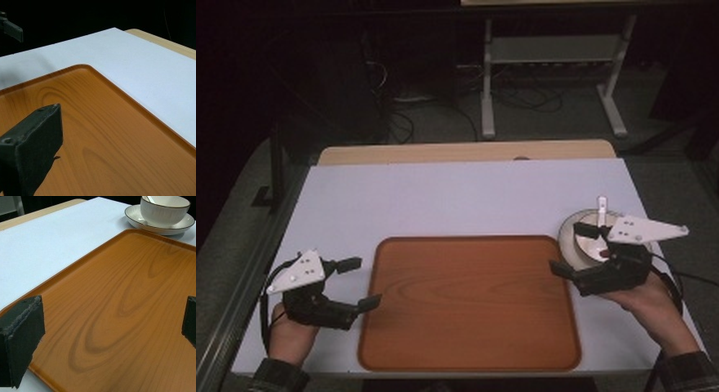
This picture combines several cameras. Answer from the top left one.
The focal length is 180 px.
[request] Give the 3D distance separating point 168,125 and the bench at 154,69.
[reply] roughly 181 mm
[request] Give me the range from the camera to the bench at 154,69.
[reply] roughly 416 mm
[request] Where along the depth axis is point 142,143, counting from the camera?
[reply] roughly 253 mm
